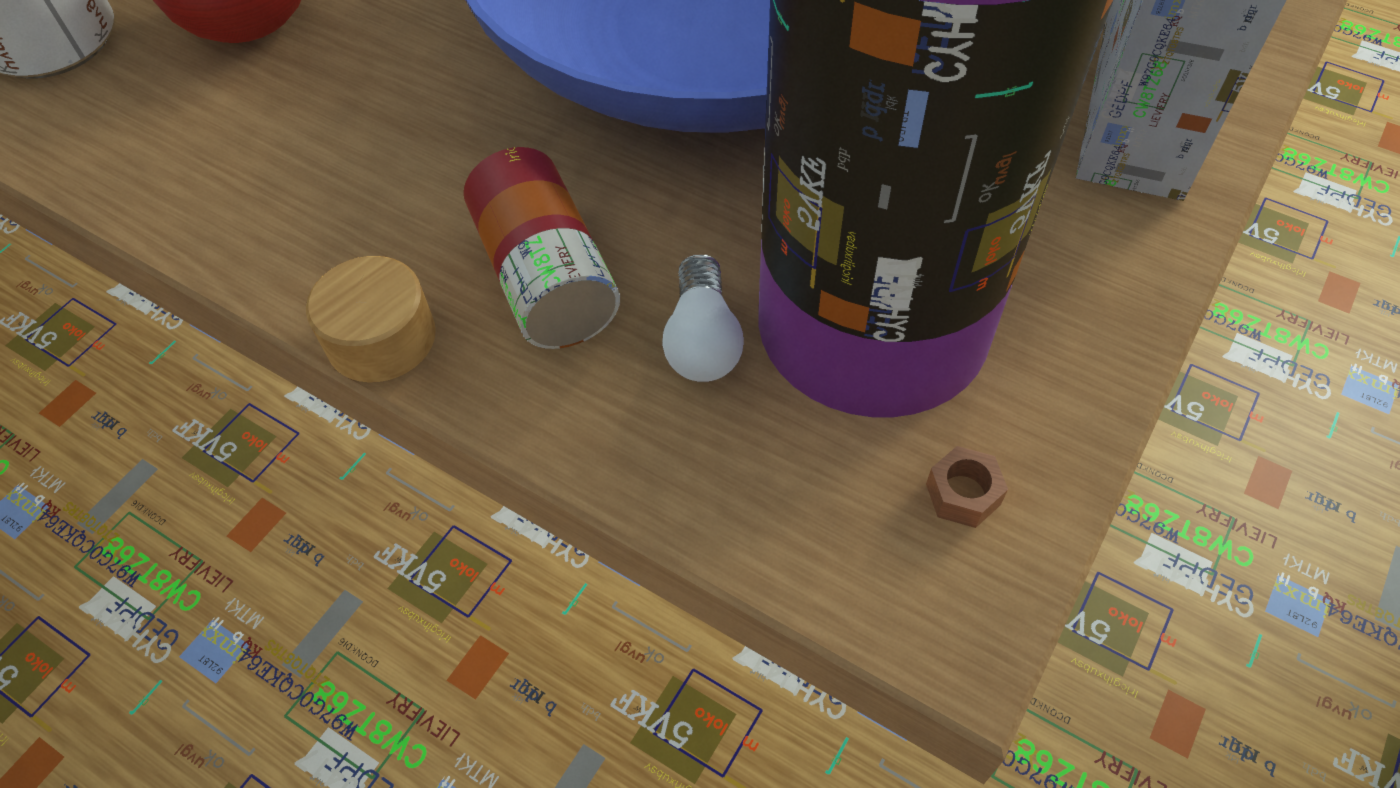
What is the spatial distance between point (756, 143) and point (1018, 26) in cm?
19.2

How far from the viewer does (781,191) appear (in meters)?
0.28

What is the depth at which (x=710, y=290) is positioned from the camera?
0.34 m

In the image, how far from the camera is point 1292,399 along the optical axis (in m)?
1.07

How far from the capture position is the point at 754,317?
353mm

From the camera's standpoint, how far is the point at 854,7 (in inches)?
8.44

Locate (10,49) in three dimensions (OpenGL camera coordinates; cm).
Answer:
(-26.3, 13.2, -40.9)

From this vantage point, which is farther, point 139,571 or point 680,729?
point 139,571

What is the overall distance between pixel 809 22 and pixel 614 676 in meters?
0.78

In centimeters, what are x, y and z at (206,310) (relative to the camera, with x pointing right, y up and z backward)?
(-16.9, 2.9, -36.7)

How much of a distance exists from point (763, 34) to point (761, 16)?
0.01 metres

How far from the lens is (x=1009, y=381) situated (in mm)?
337

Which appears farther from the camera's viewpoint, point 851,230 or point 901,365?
point 901,365

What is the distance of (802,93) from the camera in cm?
24.4

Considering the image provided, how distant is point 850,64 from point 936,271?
0.218ft

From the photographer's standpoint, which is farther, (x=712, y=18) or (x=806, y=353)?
(x=712, y=18)

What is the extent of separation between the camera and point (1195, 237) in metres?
0.37
